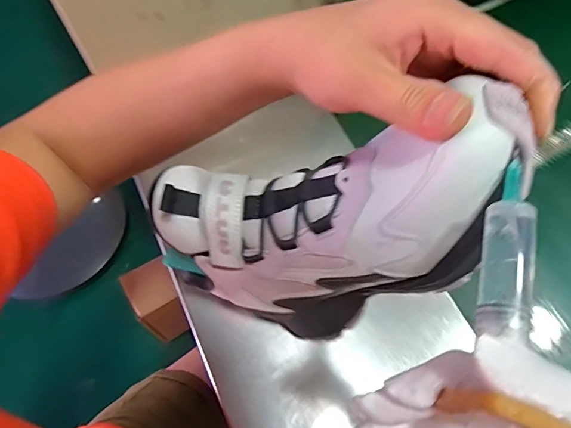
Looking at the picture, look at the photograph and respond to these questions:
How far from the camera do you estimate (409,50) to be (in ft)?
0.632

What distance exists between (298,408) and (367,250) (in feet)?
0.731

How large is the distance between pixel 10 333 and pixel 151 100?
1.117 meters

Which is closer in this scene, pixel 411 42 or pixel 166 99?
pixel 411 42

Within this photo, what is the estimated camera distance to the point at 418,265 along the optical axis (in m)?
0.212

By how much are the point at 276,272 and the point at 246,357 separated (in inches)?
6.36

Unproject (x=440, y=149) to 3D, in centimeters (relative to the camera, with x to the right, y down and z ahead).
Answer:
(6.5, -2.7, 17.8)

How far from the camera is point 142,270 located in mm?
886

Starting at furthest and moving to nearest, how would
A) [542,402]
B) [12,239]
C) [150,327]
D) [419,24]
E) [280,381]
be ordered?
[150,327]
[280,381]
[12,239]
[419,24]
[542,402]

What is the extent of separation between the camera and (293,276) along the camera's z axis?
261 millimetres

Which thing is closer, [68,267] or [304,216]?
[304,216]

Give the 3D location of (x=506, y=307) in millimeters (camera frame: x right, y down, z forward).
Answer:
(73, 31, 141)

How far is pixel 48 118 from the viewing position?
28.4 cm

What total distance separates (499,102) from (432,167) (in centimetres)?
3.5

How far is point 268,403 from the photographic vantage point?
37.8 centimetres

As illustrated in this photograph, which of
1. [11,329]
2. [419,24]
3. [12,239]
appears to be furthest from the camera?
[11,329]

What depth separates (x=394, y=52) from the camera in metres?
0.194

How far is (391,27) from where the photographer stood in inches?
7.42

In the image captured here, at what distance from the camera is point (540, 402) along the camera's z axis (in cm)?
11.6

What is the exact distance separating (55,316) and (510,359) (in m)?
1.278

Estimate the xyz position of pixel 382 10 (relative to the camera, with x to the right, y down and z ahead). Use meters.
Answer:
(0.044, -0.092, 0.192)

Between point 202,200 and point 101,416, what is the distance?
438 millimetres

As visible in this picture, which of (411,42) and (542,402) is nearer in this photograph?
(542,402)
